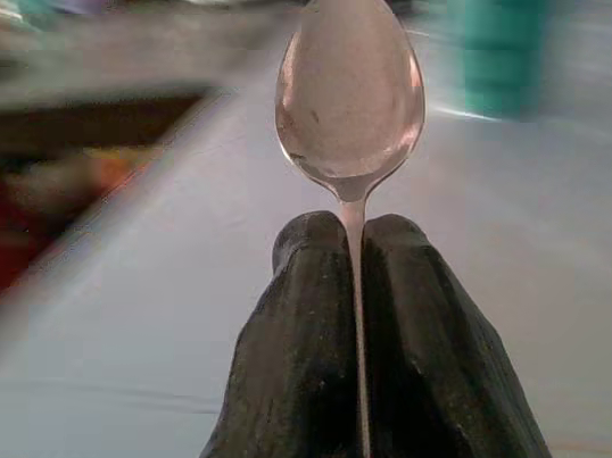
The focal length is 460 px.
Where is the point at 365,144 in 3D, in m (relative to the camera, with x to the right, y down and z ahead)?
(0.016, -0.022, 0.119)

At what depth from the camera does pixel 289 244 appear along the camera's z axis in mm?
90

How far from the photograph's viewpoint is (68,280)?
0.241 metres

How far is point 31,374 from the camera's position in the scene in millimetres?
190

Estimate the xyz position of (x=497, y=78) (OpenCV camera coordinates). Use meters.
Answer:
(0.121, -0.095, 0.281)

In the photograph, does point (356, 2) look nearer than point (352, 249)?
No

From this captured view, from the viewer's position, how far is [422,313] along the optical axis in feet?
0.213

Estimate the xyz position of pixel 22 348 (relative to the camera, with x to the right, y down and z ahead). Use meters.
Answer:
(-0.123, 0.051, 0.204)

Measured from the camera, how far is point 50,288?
237 millimetres

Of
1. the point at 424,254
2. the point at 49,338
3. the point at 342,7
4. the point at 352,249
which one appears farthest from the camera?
the point at 49,338

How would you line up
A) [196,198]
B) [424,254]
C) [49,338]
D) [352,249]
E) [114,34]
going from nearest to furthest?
[424,254]
[352,249]
[49,338]
[196,198]
[114,34]

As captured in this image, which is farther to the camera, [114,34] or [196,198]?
[114,34]

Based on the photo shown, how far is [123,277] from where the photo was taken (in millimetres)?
236

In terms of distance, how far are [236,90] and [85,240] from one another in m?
0.251

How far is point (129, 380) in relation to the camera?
180mm

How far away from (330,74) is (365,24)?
0.058 feet

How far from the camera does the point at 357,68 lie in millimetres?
121

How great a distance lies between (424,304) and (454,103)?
11.81 inches

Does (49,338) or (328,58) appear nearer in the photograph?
(328,58)

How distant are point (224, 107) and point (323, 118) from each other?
325 mm

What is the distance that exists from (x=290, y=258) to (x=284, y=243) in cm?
1.7

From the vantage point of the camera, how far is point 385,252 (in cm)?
7.7

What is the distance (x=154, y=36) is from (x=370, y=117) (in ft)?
2.567
